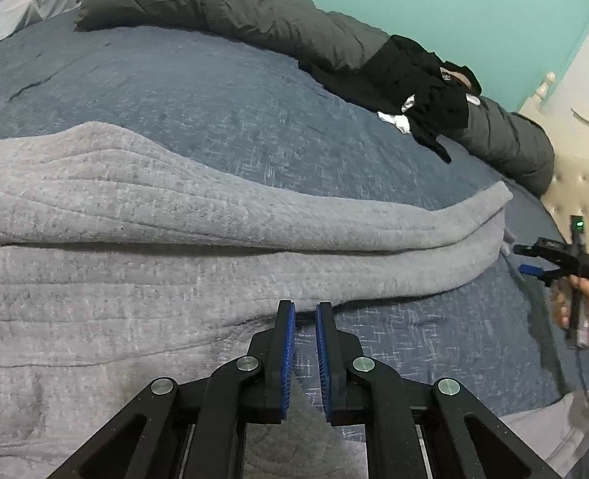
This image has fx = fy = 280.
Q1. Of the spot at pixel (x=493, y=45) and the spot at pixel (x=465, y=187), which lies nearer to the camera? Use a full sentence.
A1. Of the spot at pixel (x=493, y=45) and the spot at pixel (x=465, y=187), the lower depth value goes to the spot at pixel (x=465, y=187).

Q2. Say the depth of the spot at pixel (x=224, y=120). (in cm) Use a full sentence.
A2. The camera's distance to the spot at pixel (x=224, y=120) comes out to 30.9 centimetres.

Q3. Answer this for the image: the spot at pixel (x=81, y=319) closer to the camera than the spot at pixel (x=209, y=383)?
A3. no

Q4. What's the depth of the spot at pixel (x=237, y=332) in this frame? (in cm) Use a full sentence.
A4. The depth at the spot at pixel (x=237, y=332) is 13.1 centimetres.

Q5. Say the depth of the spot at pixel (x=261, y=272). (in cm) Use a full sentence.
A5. The spot at pixel (x=261, y=272) has a depth from the camera of 15.6 centimetres.

